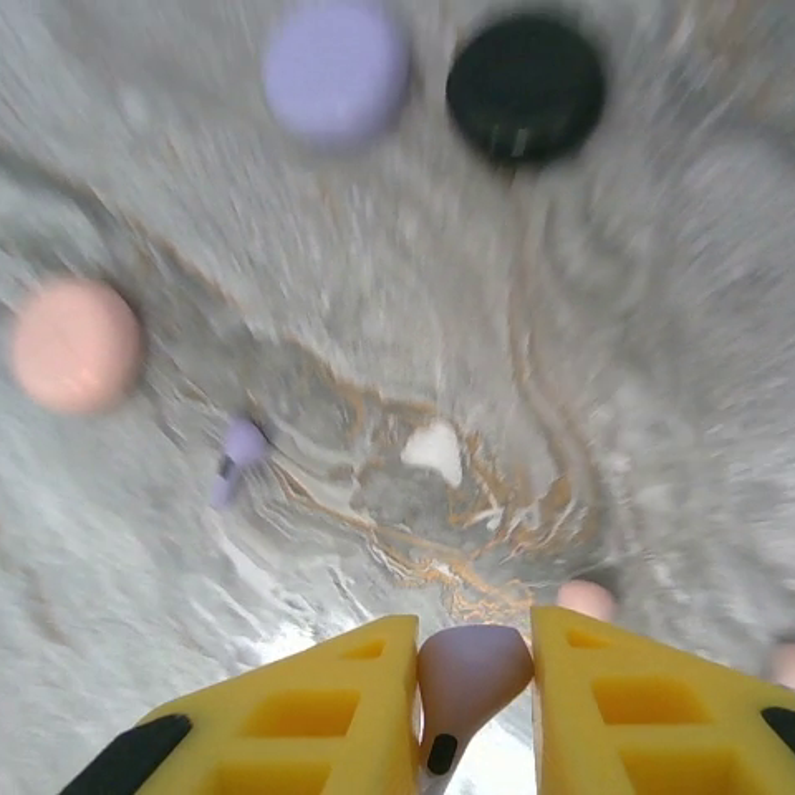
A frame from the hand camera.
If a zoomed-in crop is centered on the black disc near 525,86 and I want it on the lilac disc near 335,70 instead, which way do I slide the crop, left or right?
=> Left.
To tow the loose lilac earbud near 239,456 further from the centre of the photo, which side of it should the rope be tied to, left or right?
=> Left.
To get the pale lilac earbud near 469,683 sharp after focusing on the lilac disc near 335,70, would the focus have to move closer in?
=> Yes.
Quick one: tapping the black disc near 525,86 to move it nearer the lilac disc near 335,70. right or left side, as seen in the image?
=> Right.
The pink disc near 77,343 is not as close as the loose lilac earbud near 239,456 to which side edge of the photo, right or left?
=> Right.
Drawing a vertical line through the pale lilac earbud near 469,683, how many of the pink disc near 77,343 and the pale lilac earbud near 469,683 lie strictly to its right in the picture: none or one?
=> None.
